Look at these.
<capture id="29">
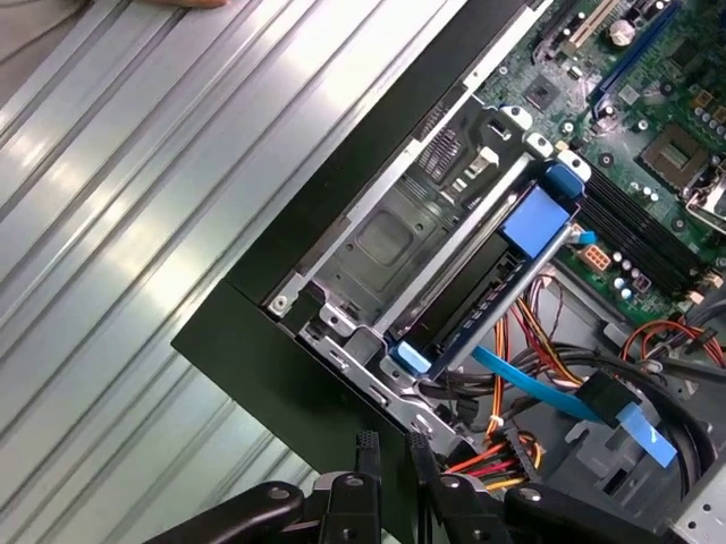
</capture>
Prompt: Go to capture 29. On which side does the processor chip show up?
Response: right

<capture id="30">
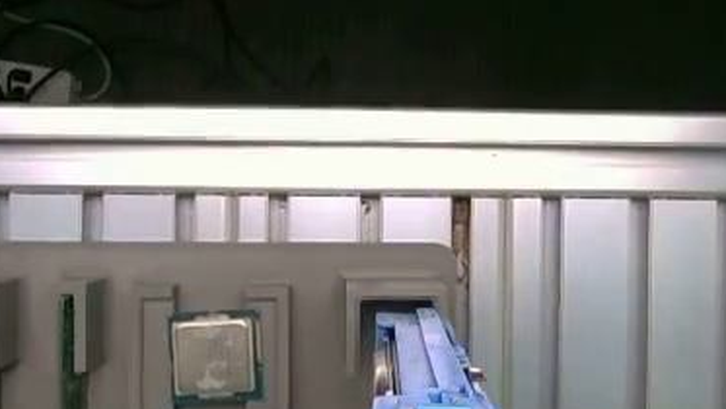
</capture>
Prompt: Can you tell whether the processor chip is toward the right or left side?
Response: left

